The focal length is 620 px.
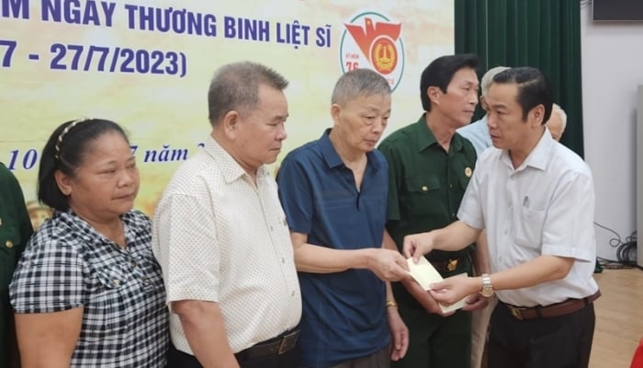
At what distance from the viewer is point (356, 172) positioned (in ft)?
6.63

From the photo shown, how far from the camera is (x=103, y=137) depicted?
151cm

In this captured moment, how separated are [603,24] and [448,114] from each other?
165 inches

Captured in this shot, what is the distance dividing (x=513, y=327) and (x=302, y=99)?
1.54 meters

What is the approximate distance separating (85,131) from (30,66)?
81cm

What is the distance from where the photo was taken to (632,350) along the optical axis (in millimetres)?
3717

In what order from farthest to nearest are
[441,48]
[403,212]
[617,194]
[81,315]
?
[617,194] > [441,48] > [403,212] > [81,315]

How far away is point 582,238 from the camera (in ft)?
6.31

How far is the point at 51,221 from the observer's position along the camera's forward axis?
4.86ft

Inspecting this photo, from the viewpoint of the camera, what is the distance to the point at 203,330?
56.0 inches

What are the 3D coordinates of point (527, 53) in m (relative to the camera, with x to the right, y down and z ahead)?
(1.72, -1.08, 5.14)

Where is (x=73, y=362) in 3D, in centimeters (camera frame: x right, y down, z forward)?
(-56, 40, 140)

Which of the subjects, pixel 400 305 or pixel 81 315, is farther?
pixel 400 305

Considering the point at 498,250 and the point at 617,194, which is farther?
the point at 617,194

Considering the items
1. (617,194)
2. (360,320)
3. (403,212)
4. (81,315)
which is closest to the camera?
(81,315)

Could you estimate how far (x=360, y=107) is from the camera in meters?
1.92

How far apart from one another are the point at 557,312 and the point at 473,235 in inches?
16.8

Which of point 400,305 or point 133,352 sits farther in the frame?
point 400,305

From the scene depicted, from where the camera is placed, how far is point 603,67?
587cm

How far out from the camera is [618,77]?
19.2 ft

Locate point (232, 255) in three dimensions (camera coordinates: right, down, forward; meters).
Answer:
(-0.22, 0.17, 1.50)

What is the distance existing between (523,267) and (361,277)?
1.65 ft

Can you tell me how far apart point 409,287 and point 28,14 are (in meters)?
1.65
